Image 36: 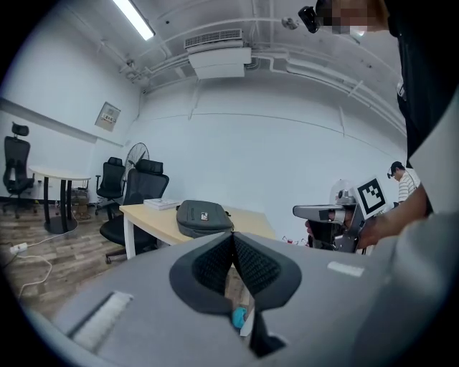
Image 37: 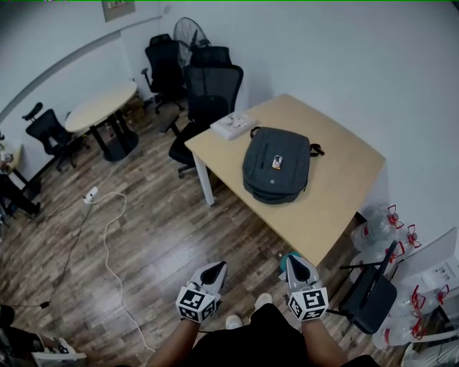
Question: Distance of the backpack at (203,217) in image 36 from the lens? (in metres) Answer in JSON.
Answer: {"result_m": 0.64}

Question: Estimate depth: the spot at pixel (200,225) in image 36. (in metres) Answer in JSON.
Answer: {"result_m": 0.48}

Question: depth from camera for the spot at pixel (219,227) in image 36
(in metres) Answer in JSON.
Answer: {"result_m": 0.53}

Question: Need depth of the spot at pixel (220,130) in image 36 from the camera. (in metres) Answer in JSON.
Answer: {"result_m": 1.47}

